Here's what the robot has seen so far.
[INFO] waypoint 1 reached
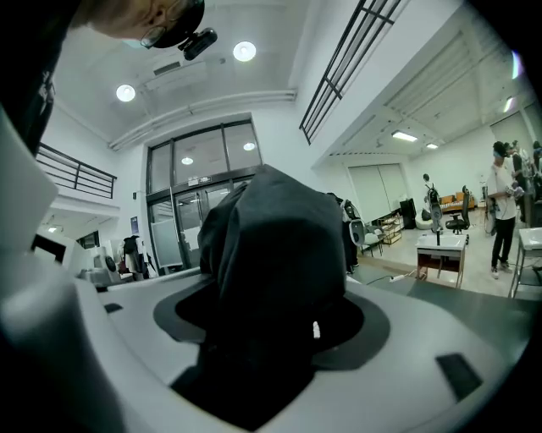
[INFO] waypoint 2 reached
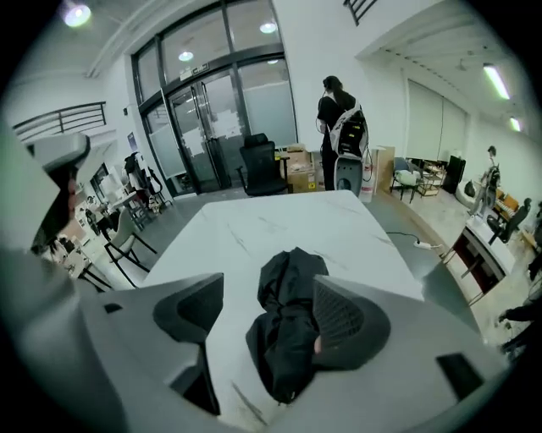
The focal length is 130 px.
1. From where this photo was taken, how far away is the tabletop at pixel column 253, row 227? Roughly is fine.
Estimated at 0.4 meters.
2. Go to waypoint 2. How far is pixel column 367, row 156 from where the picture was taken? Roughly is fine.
Approximately 1.6 meters.
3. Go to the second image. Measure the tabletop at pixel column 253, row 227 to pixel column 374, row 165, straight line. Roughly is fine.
approx 2.1 meters
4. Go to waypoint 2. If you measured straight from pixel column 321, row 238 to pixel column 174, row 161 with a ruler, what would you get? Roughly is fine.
3.8 meters or so.
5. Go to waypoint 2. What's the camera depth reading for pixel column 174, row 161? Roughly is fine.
2.7 meters or so.
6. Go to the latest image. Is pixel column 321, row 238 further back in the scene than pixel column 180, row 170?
no
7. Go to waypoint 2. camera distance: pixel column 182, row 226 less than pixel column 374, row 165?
no
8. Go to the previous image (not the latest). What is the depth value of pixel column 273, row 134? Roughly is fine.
About 3.2 meters.
